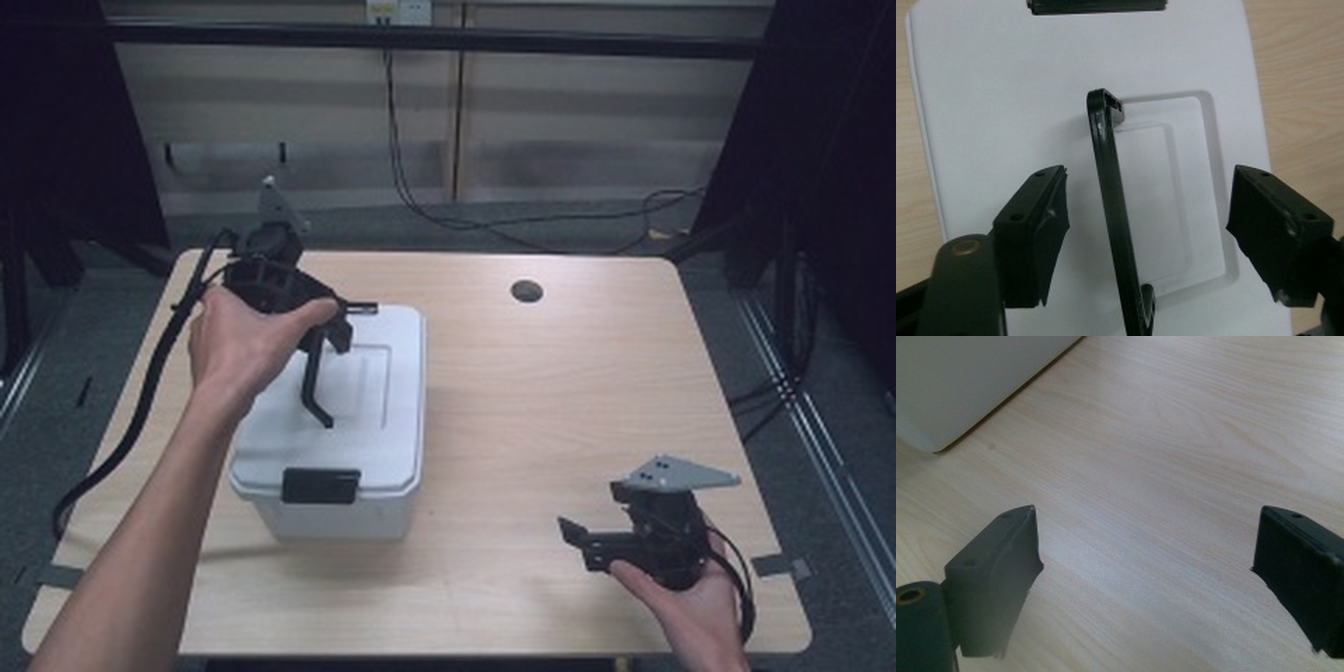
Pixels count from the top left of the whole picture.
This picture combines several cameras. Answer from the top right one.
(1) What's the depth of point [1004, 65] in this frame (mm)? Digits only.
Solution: 129
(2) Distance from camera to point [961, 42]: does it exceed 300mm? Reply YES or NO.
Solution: NO
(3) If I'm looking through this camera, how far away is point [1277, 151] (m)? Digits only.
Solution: 0.354
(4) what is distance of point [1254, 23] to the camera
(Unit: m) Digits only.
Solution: 0.340
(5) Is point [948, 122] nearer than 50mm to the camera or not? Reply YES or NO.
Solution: NO
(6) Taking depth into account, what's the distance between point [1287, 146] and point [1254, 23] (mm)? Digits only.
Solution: 146
